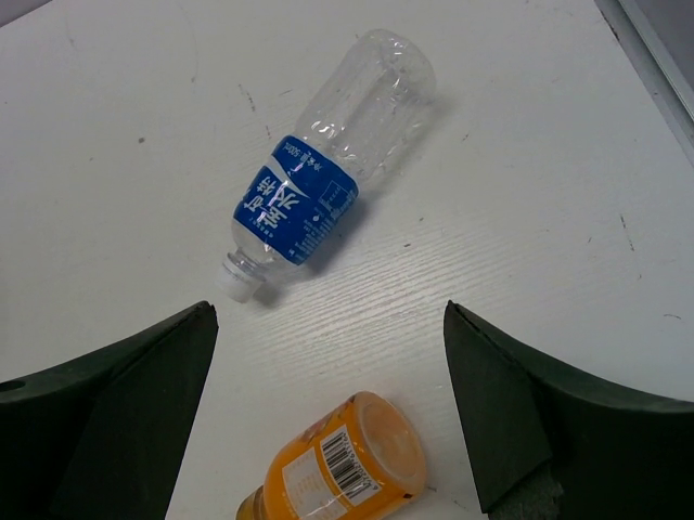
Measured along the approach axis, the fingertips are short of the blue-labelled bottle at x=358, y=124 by 182 millimetres.
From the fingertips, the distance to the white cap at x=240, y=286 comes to 154 millimetres.
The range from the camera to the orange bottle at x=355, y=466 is 213 millimetres.
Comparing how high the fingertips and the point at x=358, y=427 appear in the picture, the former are higher.
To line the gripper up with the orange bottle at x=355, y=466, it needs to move 10 millimetres to the right.
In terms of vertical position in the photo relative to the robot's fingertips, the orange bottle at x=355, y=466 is further down.
